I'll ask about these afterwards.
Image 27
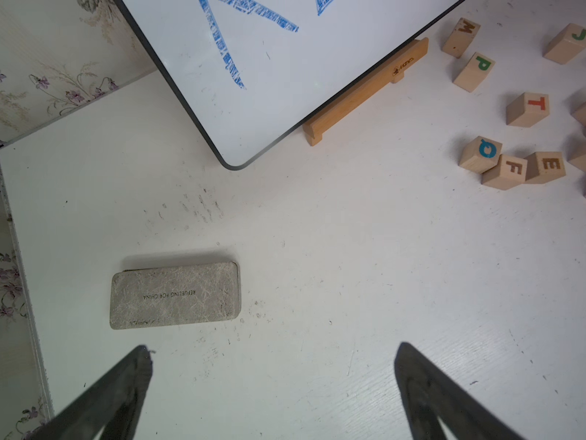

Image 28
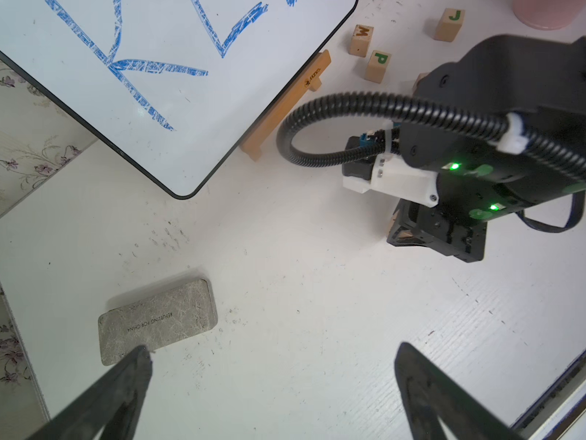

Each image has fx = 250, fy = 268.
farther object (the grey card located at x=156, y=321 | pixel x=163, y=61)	the grey card located at x=156, y=321
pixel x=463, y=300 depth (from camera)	34.1 cm
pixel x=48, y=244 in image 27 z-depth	34.3 cm
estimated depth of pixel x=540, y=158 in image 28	11.6 cm
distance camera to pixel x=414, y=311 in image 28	34.1 cm
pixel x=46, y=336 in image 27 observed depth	31.6 cm
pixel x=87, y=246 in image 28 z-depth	39.2 cm
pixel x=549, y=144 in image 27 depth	36.4 cm
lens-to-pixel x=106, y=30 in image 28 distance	21.4 cm
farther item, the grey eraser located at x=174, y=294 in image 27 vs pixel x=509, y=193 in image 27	pixel x=509, y=193 in image 27
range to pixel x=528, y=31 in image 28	42.7 cm
